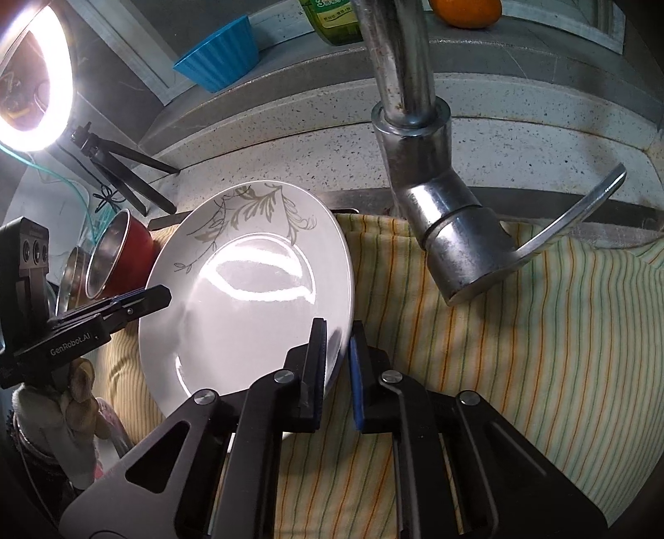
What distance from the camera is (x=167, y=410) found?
130 mm

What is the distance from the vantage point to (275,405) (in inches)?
2.48

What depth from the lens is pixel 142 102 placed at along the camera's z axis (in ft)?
1.000

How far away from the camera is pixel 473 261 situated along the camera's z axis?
9.1cm

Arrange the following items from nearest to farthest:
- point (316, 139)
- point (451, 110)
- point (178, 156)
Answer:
point (451, 110)
point (316, 139)
point (178, 156)

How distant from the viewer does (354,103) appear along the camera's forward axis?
225 millimetres

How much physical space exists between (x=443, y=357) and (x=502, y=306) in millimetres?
41

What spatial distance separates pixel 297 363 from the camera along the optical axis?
0.288ft

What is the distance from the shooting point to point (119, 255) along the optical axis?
17.8cm

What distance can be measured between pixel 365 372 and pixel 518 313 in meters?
0.090

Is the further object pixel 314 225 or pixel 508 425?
pixel 314 225

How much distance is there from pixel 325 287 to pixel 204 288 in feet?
0.361

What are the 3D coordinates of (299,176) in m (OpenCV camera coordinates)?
(-0.034, -0.086, 0.247)

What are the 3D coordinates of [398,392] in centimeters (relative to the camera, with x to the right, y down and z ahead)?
(2.0, 4.0, 6.9)

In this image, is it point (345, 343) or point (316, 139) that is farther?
point (316, 139)

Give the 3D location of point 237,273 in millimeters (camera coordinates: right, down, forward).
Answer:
(-72, 8, 182)

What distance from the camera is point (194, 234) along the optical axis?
0.193 metres

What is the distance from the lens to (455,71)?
166mm

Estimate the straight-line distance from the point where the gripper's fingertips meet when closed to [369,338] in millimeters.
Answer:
19

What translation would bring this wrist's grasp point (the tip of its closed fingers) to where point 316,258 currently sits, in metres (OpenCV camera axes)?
(-0.011, -0.039, 0.025)

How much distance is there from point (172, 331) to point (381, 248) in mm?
172

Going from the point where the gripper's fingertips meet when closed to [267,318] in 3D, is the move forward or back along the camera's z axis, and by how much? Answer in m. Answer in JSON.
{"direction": "forward", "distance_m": 0.029}

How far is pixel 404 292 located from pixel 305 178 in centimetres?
16.1

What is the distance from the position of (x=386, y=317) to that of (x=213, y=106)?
0.310m

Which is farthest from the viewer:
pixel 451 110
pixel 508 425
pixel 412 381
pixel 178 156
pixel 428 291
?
pixel 178 156

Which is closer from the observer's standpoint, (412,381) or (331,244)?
(412,381)

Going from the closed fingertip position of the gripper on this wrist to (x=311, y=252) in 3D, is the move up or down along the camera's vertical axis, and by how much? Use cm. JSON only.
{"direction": "up", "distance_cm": 4.3}
